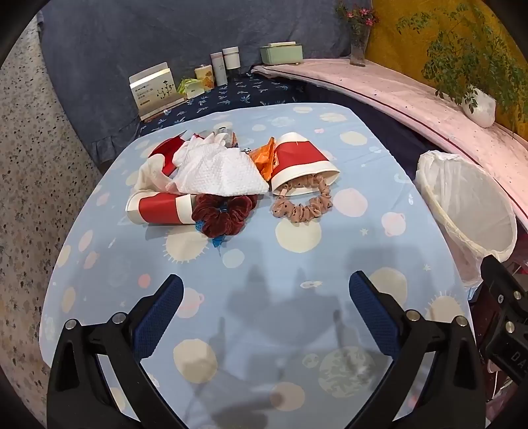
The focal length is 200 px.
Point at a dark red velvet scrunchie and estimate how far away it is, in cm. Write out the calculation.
Pixel: (222, 216)
Opposite edges: (191, 215), (248, 217)
Size in pixels = √((248 - 191)² + (217 - 215)²) = 57 px
Actual size ≈ 6.6 cm
Distance = focal length · actual size / size in pixels = 200 · 6.6 / 57 = 23.2 cm
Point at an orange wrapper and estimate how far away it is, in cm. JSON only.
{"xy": [265, 158], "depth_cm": 25.5}
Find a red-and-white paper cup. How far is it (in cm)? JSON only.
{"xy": [162, 207], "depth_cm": 21.7}
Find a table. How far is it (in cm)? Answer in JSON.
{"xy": [330, 264], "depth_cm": 19.8}
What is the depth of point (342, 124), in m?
0.387
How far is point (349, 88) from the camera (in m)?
0.493
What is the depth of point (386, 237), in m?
0.206
